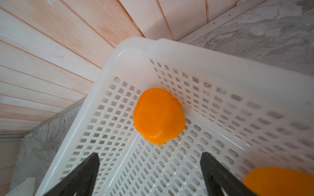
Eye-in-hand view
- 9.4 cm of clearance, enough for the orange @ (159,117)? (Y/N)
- Y
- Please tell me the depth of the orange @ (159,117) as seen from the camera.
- 14 cm
